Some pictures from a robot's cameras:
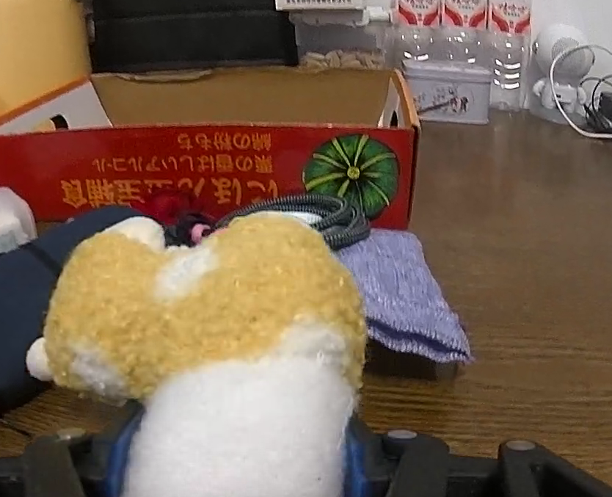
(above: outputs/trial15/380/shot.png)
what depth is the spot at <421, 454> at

Looking through the camera, the spot at <421, 454> is about 9.2 centimetres away.

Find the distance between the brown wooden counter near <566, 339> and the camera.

Seen from the camera, the brown wooden counter near <566, 339> lies at a depth of 25.5 centimetres.

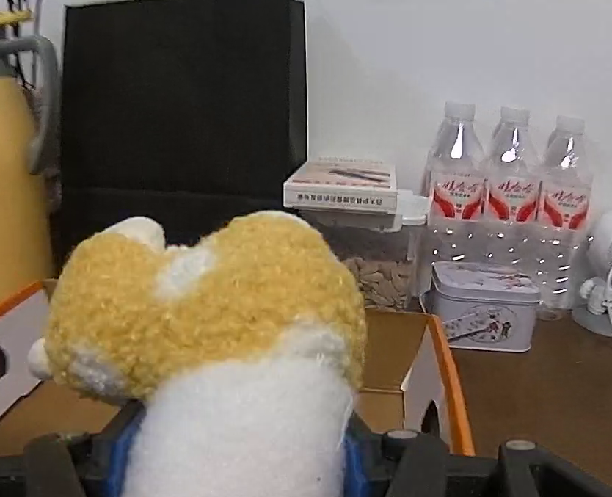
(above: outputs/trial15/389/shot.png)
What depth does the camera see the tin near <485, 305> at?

The camera sees the tin near <485, 305> at a depth of 49.7 centimetres.

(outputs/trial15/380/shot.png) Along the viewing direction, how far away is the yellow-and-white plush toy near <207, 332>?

The camera sees the yellow-and-white plush toy near <207, 332> at a depth of 12.1 centimetres.

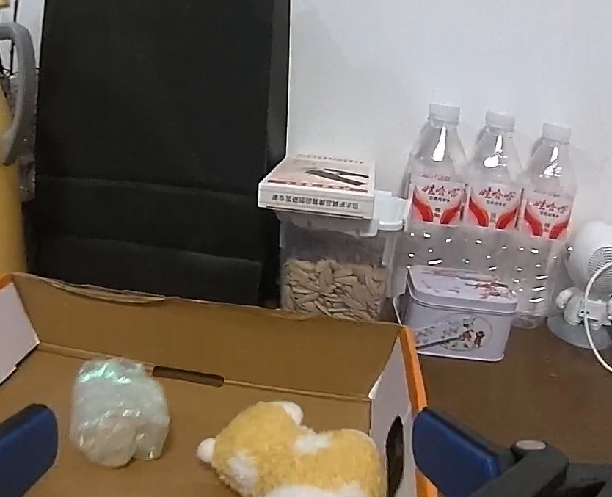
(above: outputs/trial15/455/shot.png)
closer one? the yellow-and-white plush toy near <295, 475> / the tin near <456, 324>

In this photo, of the yellow-and-white plush toy near <295, 475> and the tin near <456, 324>, the one closer to the camera is the yellow-and-white plush toy.

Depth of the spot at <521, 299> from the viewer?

Along the camera's viewing axis, the spot at <521, 299> is 57.5 centimetres out.

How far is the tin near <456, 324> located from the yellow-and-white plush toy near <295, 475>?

Measured point to point, the tin near <456, 324> and the yellow-and-white plush toy near <295, 475> are 28.2 centimetres apart.

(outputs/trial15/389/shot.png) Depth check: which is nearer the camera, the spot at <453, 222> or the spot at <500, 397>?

Of the spot at <453, 222> and the spot at <500, 397>, the camera is closer to the spot at <500, 397>.

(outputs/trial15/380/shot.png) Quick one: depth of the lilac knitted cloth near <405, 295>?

The camera is separated from the lilac knitted cloth near <405, 295> by 23.5 centimetres.

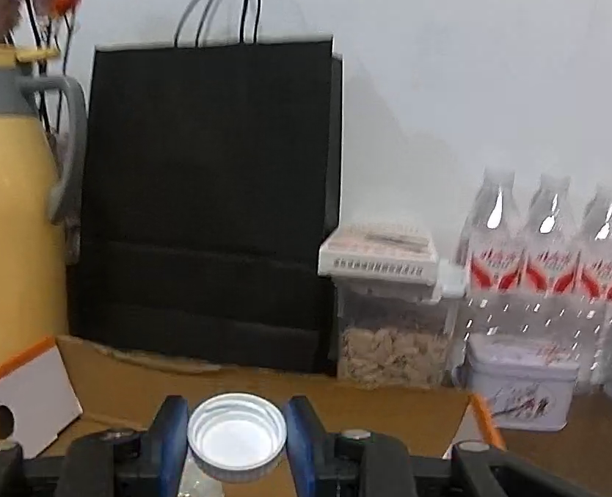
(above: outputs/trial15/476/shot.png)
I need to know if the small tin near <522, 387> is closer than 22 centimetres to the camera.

nope

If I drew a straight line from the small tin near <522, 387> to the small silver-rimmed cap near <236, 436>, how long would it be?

The estimated distance from the small silver-rimmed cap near <236, 436> to the small tin near <522, 387> is 39.8 centimetres.

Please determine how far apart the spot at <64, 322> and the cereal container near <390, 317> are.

Measured point to point, the spot at <64, 322> and the cereal container near <390, 317> are 29.9 centimetres apart.

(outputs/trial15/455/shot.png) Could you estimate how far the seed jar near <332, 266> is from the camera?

From the lens, the seed jar near <332, 266> is about 50.6 centimetres away.

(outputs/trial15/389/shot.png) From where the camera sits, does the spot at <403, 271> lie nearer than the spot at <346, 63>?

yep

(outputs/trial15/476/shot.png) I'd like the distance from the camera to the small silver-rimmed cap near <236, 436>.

From where the picture was taken, the small silver-rimmed cap near <236, 436> is about 12.8 centimetres away.

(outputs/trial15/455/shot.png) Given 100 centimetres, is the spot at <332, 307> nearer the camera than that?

yep

